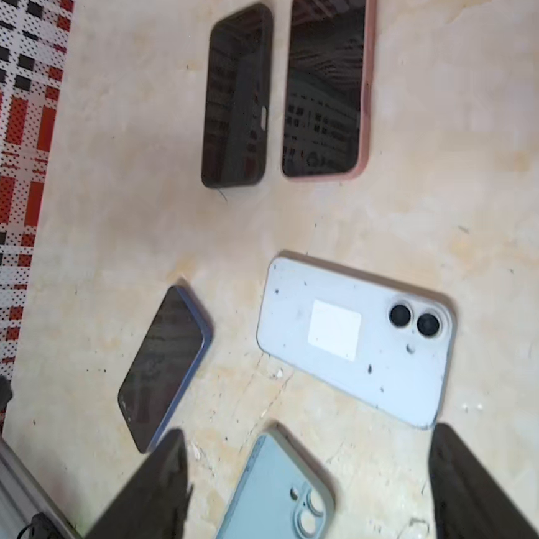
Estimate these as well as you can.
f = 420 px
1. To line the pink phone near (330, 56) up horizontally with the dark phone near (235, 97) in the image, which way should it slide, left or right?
left
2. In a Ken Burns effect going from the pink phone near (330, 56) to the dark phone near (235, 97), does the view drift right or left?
left
